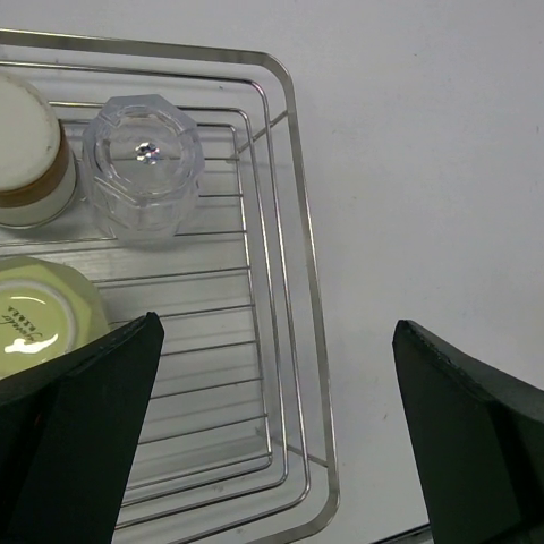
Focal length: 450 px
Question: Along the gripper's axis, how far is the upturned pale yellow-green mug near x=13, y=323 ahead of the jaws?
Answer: ~0.027 m

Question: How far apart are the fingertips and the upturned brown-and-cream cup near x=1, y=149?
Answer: ~0.182 m

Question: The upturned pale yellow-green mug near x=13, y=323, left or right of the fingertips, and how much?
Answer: 0.122 m to the left

